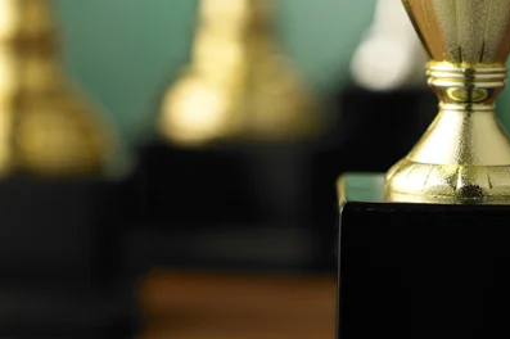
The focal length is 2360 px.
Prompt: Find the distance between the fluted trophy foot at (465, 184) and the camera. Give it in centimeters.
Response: 58.3 centimeters

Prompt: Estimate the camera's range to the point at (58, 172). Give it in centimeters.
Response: 80.7 centimeters

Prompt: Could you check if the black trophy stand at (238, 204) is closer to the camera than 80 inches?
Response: yes

